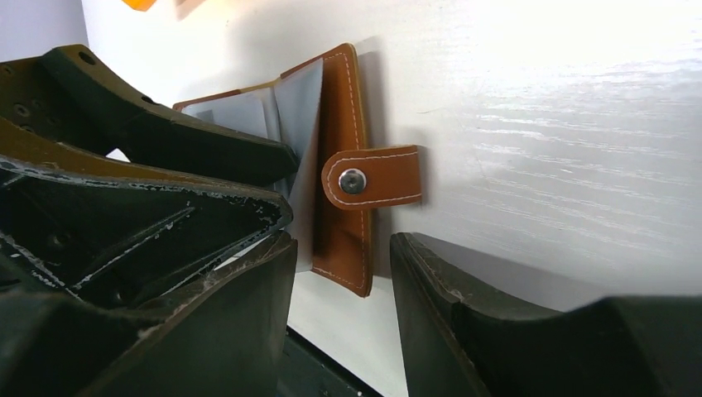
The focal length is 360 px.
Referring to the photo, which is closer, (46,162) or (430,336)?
(430,336)

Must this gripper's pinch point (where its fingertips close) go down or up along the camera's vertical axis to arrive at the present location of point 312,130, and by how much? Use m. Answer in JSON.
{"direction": "up", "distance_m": 0.048}

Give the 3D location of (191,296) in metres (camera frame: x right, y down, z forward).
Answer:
(-0.034, 0.022, 0.078)

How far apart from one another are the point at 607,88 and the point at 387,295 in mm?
114

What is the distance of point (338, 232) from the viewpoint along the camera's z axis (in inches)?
6.30

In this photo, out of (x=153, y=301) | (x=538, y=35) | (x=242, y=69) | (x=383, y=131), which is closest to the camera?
(x=153, y=301)

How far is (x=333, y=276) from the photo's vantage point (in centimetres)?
16.9

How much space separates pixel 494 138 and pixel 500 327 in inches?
3.31

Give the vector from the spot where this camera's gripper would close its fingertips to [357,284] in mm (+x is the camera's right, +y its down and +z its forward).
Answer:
(6, 21, 9)

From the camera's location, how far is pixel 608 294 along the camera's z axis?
3.95 inches

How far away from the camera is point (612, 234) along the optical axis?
0.10 metres

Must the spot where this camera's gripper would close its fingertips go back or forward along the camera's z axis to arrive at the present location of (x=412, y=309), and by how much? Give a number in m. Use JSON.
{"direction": "back", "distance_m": 0.042}

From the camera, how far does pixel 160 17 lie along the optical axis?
31.1cm

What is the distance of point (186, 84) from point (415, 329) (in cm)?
27.7

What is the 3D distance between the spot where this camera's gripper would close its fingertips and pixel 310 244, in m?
0.03

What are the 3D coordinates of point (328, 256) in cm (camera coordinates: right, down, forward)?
(-0.9, 2.8, 16.9)

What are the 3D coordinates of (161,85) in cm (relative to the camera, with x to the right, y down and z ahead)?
(-17.8, -10.6, 33.8)

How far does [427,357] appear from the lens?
0.09 metres

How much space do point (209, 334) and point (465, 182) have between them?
0.10m

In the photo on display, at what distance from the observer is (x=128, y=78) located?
1.362ft

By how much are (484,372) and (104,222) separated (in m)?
0.14

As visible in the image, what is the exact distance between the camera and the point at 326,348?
20.8 centimetres

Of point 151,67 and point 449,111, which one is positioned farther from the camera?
point 151,67

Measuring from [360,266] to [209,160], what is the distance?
3.81 inches

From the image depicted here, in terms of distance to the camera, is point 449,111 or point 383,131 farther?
point 383,131

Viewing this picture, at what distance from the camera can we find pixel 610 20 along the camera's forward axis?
0.296 ft

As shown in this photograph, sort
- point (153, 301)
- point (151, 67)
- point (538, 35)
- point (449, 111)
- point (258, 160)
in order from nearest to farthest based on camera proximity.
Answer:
point (153, 301) → point (538, 35) → point (449, 111) → point (258, 160) → point (151, 67)
